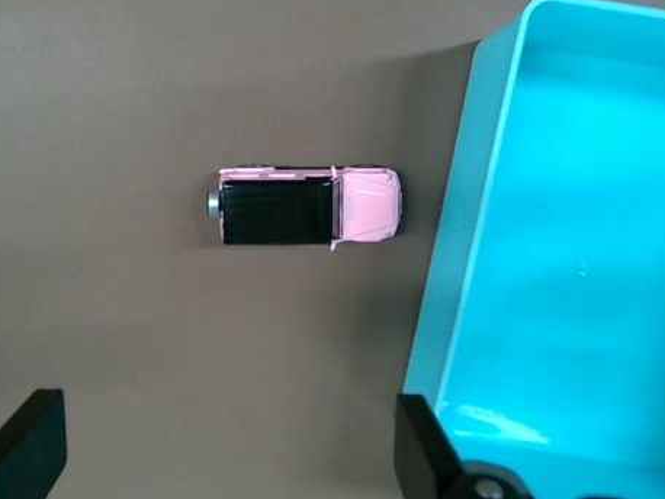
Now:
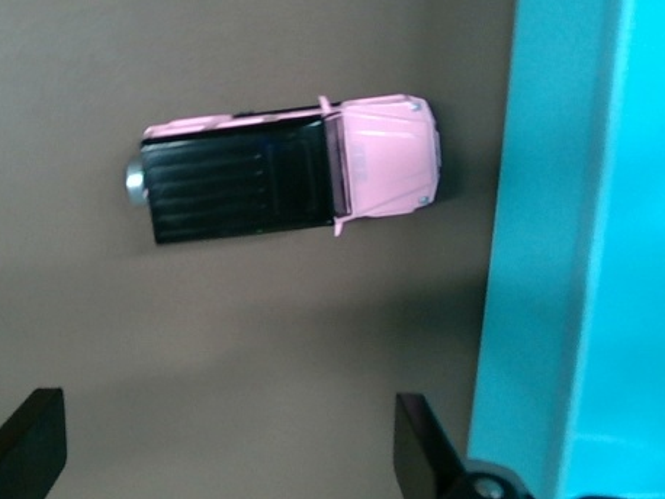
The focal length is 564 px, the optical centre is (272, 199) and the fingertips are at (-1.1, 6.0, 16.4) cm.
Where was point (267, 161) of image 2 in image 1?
[296, 203]
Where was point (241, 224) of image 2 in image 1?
[277, 238]
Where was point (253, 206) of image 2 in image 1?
[285, 228]
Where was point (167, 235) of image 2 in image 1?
[231, 240]
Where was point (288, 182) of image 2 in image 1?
[307, 216]
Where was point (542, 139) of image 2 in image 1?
[462, 201]
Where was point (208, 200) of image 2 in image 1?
[258, 222]
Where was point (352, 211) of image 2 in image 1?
[342, 236]
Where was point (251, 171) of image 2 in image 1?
[286, 207]
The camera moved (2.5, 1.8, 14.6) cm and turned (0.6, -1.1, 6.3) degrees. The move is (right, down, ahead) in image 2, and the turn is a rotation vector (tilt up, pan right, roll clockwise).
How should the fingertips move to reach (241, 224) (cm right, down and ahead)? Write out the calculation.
Match in image 1: (277, 238)
Lens distortion: small
With the camera's turn undone = (277, 238) rotated by (-0.6, 1.1, -6.3) degrees = (292, 243)
Disparity in x = 292 - 241 = 51 px
Pixels from centre = 292 - 272 = 20 px
Depth = (focal length × move right - pixels from centre × move ahead) / disparity = (564 × 2.5 - 20 × 14.6) / 51 = (1410 - 292) / 51 = 1118 / 51 = 21.9 cm
Right of the camera = (x - centre x) × depth / focal length = (241 - 272) × 21.9 / 564 = -1.2 cm
Down from the camera = (y - centre y) × depth / focal length = (224 - 199) × 21.9 / 564 = 1.0 cm
Offset = (right, down, depth) - fingertips = (-1.2, 1.0, 21.9) - (-1.1, 6.0, 16.4) = (-0.1, -5.0, 5.5) cm
Between the fingers? no
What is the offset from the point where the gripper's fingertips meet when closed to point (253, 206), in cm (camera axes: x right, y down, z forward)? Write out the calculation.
Match in image 1: (285, 228)
Lens distortion: small
With the camera's turn undone = (285, 228) rotated by (-0.6, 1.1, -6.3) degrees = (299, 232)
Disparity in x = 299 - 253 = 46 px
Pixels from centre = 299 - 272 = 27 px
Depth = (focal length × move right - pixels from centre × move ahead) / disparity = (564 × 2.5 - 27 × 14.6) / 46 = (1410 - 394.2) / 46 = 1015.8 / 46 = 22.1 cm
Right of the camera = (x - centre x) × depth / focal length = (253 - 272) × 22.1 / 564 = -0.7 cm
Down from the camera = (y - centre y) × depth / focal length = (206 - 199) × 22.1 / 564 = 0.3 cm
Offset = (right, down, depth) - fingertips = (-0.7, 0.3, 22.1) - (-1.1, 6.0, 16.4) = (0.4, -5.7, 5.7) cm
Between the fingers? no
